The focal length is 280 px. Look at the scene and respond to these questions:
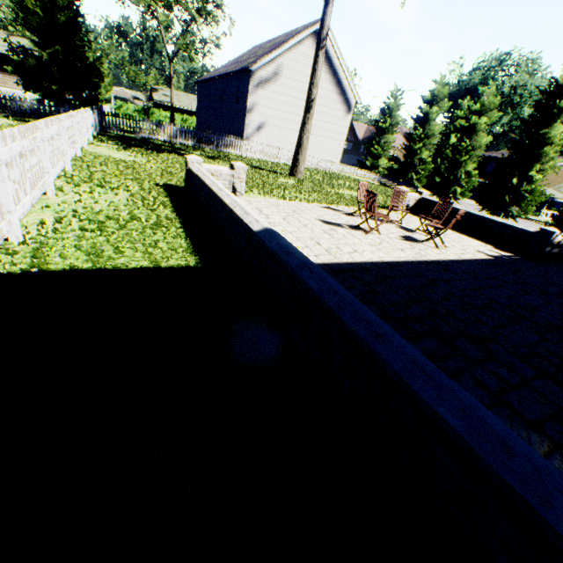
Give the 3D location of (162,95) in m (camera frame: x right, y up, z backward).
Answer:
(-19.05, 29.74, -45.00)

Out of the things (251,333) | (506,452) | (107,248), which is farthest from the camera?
(107,248)

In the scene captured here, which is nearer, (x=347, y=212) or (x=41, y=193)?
(x=41, y=193)

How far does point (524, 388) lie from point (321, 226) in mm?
5611

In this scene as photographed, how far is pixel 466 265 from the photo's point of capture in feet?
23.4

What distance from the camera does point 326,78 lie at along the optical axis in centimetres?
2380

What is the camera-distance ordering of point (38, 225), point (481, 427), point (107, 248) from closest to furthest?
point (481, 427) < point (107, 248) < point (38, 225)

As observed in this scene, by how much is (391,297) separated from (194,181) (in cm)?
572

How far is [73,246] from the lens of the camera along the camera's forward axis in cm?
424

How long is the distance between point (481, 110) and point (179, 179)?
28.2 meters

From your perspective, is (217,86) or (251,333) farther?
(217,86)

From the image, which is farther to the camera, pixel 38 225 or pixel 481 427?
pixel 38 225

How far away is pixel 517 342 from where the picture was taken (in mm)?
4113

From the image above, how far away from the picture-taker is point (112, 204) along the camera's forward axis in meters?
6.15

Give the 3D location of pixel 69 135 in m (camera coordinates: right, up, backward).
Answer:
(-6.49, 4.47, -8.59)

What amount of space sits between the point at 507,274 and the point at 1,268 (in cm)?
983

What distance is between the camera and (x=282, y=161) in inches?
1011

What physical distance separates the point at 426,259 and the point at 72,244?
7.18 m

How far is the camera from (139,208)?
6.30 metres

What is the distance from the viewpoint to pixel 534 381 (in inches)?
132

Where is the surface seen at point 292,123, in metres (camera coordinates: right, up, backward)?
(0.95, 13.68, -24.39)

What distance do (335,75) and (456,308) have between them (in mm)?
26393

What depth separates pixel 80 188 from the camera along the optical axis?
6758mm
